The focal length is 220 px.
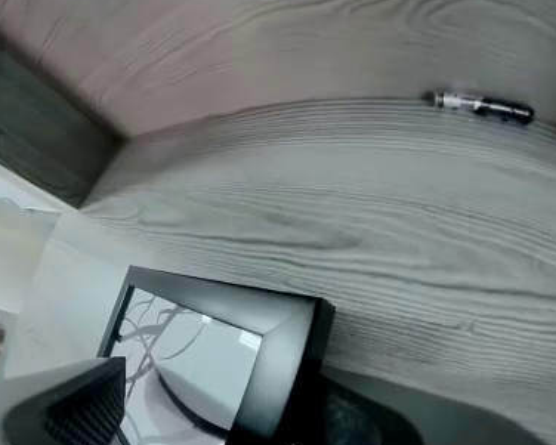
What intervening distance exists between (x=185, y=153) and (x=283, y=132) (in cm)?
10.5

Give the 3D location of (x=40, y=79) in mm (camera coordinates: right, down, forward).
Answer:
(-292, -218, 168)

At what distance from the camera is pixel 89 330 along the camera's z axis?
141 mm

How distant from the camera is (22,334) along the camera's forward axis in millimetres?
162

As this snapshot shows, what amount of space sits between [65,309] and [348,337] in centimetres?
28.0

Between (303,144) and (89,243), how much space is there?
259 mm

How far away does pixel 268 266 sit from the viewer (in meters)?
0.136

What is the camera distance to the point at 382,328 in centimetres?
10.5

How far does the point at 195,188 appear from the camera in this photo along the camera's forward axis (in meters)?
0.189

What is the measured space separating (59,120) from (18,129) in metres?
0.062

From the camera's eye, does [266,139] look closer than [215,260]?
No

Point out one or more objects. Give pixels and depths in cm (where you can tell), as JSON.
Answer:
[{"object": "dark pen", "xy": [479, 108]}, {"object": "grey wooden table", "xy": [399, 226], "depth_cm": 12.9}]

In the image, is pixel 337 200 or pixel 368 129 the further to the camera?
pixel 368 129

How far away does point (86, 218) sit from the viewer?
234 millimetres

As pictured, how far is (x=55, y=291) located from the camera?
182 millimetres

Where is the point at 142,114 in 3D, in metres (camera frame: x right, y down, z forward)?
(-0.164, -0.149, 0.245)

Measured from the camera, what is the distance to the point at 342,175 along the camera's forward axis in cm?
15.5

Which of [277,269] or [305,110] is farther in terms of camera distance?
[305,110]
